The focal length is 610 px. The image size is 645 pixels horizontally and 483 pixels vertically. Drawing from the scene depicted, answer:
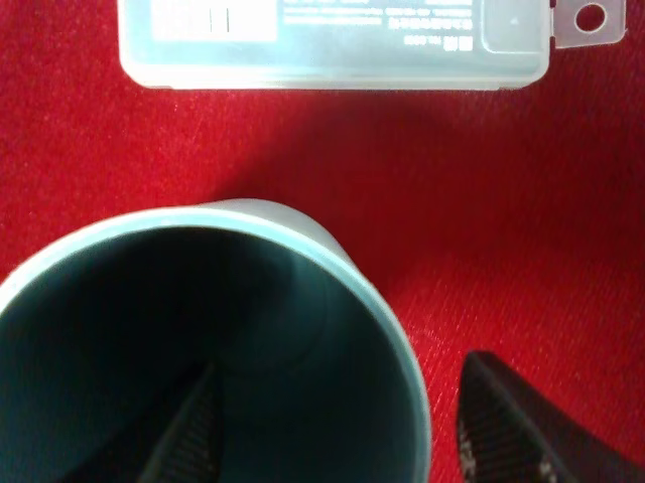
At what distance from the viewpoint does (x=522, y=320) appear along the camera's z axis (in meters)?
0.201

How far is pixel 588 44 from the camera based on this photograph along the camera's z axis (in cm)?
17.9

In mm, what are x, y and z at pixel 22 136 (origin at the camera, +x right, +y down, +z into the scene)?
(-90, -31, 186)

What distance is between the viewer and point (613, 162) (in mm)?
199

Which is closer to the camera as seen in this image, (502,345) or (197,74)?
(197,74)

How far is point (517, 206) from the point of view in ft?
0.649

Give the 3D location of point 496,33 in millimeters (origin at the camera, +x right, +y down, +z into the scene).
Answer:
(51, -59, 179)

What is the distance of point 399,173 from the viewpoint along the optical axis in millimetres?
195

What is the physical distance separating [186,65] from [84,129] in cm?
4.1

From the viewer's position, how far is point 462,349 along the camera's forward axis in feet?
0.656

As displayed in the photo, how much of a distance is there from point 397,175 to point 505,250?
4.3cm

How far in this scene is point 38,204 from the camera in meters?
0.188

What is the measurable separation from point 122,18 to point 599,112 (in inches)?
5.79

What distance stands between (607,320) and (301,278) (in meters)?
0.101

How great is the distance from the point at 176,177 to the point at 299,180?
38 millimetres

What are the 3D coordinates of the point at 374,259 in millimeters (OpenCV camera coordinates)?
(17, 7, 196)

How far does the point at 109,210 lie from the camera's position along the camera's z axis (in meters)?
0.189

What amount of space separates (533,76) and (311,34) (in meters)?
0.067

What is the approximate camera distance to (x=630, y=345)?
8.01 inches

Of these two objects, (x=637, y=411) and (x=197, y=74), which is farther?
(x=637, y=411)
